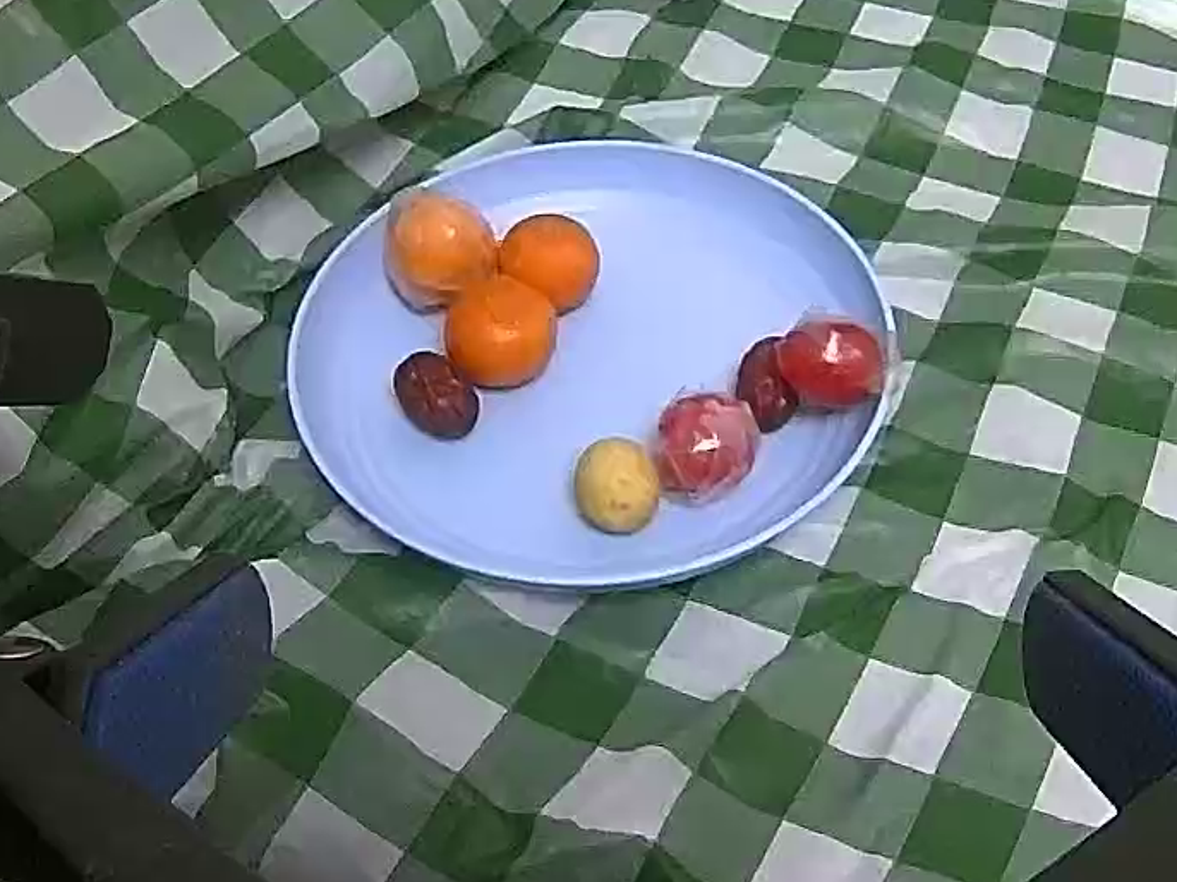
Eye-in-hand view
Query: Determine if the blue plate located at (721, 254) sits right or left of the wrinkled brown date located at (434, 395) in the picture.
Result: right
Query: Relative to the wrinkled brown date, is the small brownish-yellow round fruit located at (616, 488) on the left or the right in the image?
Result: right
Query: Horizontally, relative to the orange located at (501, 325), is the blue plate located at (721, 254) left or right in the picture?
Result: right
Query: quick one: in the image, would the small brownish-yellow round fruit located at (616, 488) go down or up to get to the blue plate located at (721, 254)?
Result: up
Query: Is the wrinkled brown date down or up from the blue plate located at (721, 254) as it appears in the image?
Result: down
Query: Does the orange located at (501, 325) have a width larger than 1.8 cm?
Result: Yes
